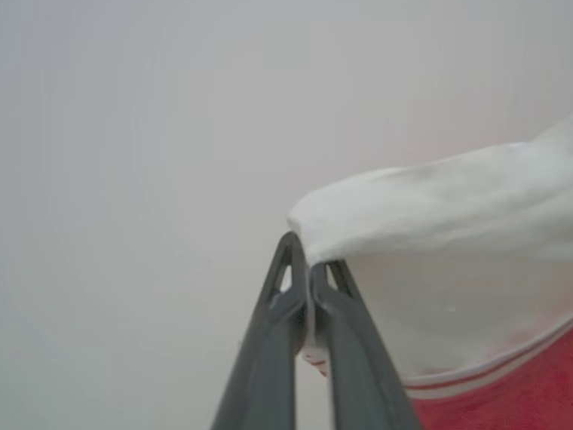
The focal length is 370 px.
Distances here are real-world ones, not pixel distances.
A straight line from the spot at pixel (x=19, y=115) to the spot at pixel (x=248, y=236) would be 0.23 m long.
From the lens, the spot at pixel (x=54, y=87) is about 0.34 m away.
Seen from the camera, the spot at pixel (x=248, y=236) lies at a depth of 0.35 m.
